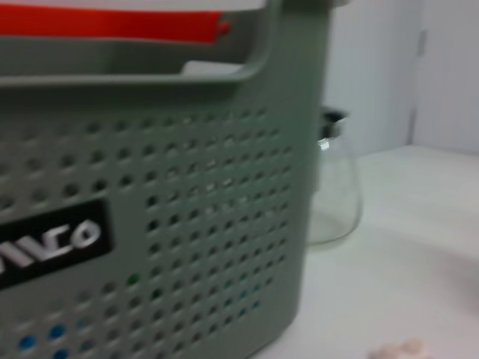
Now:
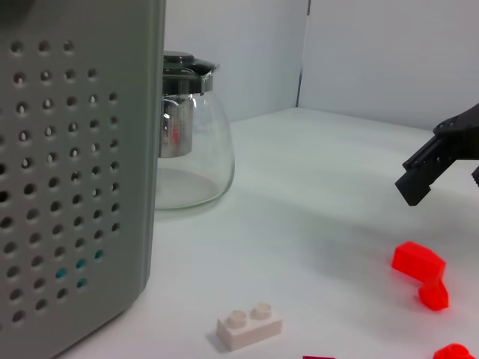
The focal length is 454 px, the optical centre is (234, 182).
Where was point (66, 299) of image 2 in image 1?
[245, 317]
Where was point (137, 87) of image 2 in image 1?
[304, 140]
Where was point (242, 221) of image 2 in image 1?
[372, 258]
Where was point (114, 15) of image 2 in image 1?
[293, 84]
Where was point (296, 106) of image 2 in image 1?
[410, 143]
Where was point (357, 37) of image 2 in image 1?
[475, 73]
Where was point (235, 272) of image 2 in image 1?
[374, 306]
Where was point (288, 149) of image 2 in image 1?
[407, 187]
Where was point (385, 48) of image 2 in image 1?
out of view
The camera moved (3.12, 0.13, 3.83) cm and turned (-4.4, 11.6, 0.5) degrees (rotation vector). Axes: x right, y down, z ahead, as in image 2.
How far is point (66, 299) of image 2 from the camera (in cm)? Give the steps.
Same point in image 1: (245, 317)
Lens distortion: small
With the camera's turn undone = (245, 317) rotated by (4.4, -11.6, -0.5) degrees = (154, 282)
Shift in x = 154 - 66 = 88 px
Pixels from centre = 154 - 234 = -80 px
Depth = (focal length * move right - pixels from centre * move ahead) / shift = (454 * 3.12 - (-80) * 3.83) / 88 = (1416.48 - (-306.4)) / 88 = 1722.88 / 88 = 19.6 cm
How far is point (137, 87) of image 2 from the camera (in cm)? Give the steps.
Same point in image 1: (304, 140)
Lens distortion: small
With the camera's turn undone = (304, 140) rotated by (4.4, -11.6, -0.5) degrees = (211, 105)
Shift in x = 211 - 137 = 74 px
Pixels from centre = 211 - 234 = -23 px
Depth = (focal length * move right - pixels from centre * move ahead) / shift = (454 * 3.12 - (-23) * 3.83) / 74 = (1416.48 - (-88.09)) / 74 = 1504.57 / 74 = 20.3 cm
